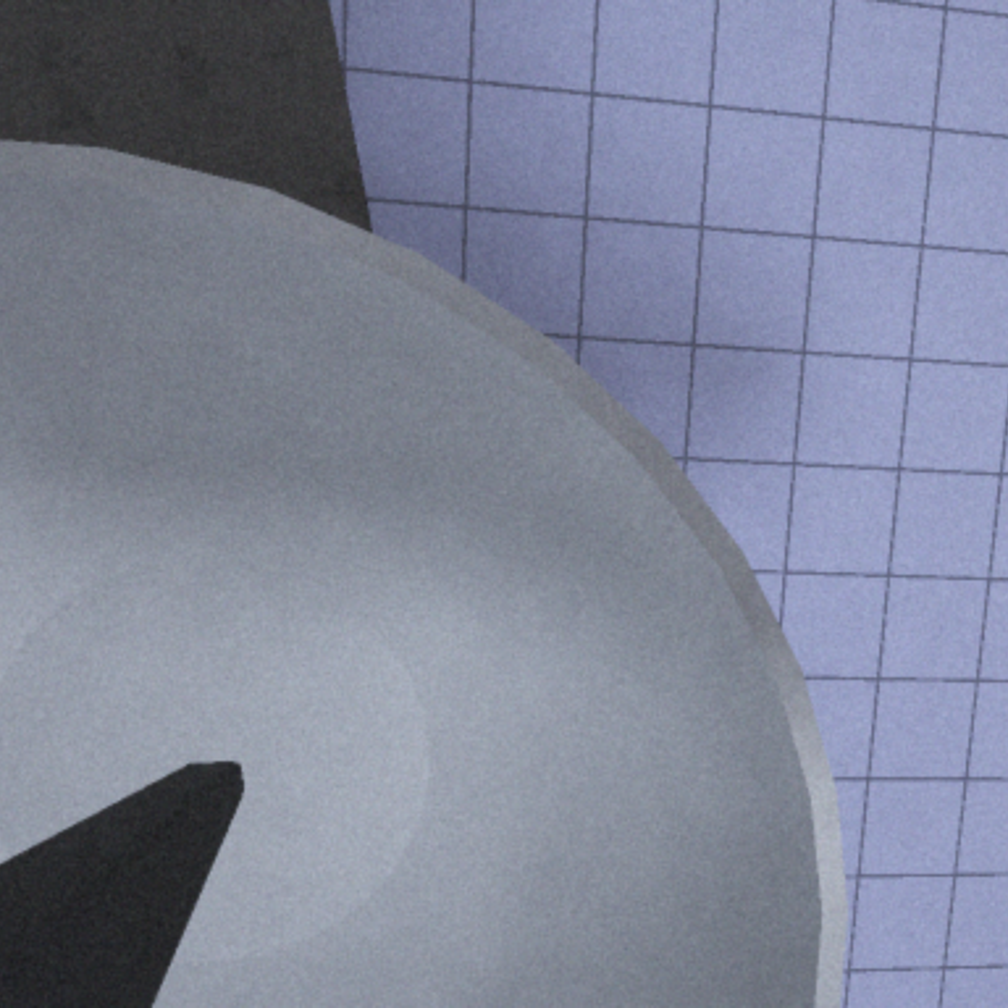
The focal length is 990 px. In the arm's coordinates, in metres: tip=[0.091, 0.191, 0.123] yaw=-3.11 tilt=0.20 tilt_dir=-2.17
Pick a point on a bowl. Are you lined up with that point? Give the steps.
Bowl: at (368, 618)
Going straight down, the gripper lands at: (596, 652)
Gap right in the picture ≈ -0.035 m
Gap up in the picture ≈ 0.002 m
Picture right, in the arm's axes = (cos(yaw), sin(yaw)) = (cos(-3.11), sin(-3.11)) = (-1.000, -0.032)
Picture up, in the arm's axes = (-sin(yaw), cos(yaw)) = (0.032, -1.000)
Move = gap right × picture right + gap up × picture up = -0.035 × (-1.000, -0.032) + 0.002 × (0.032, -1.000) = (0.035, -0.001) m
Goal = tip + move = (0.091, 0.191) + (0.035, -0.001) = (0.126, 0.190) m
Distance to move = √(0.035² + (-0.001)²) = 0.035 m
Lined up (within 0.02 m)? 0.035 ≥ 0.02, so no
